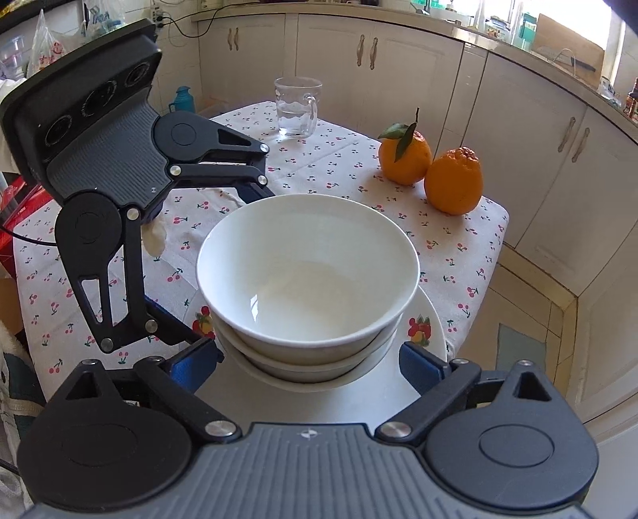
Q: How far off is the spot at (241,403) from whoever took this picture, in centimetres? Tell me briefly.
A: Somewhere near 19.2 cm.
Q: What's the difference between how far the spot at (534,240) is and how far the spot at (203,148) is from the camera, in centimetres? Tell me briefly.
A: 73.3 cm.
Q: Depth reading at the spot at (471,45), in centimetres? Tell me briefly.
A: I'd estimate 65.0 cm.
Q: Work out whether the spot at (446,129) or the spot at (270,63) is the more distant one. Tell me briefly.
A: Probably the spot at (270,63).
Q: How far from the camera would you say the spot at (323,202) is, in centimetres? Tell me briefly.
A: Somewhere near 16.9 cm.
Q: Measure the straight-line distance from the spot at (241,403) to the spot at (471,45). (Unit: centimetres) Tell me briefly.
A: Approximately 112.8 cm.
Q: Measure the straight-line distance from the spot at (323,202) to the spot at (446,129). (Unit: centimetres) Tell me briefly.
A: approx 103.4 cm
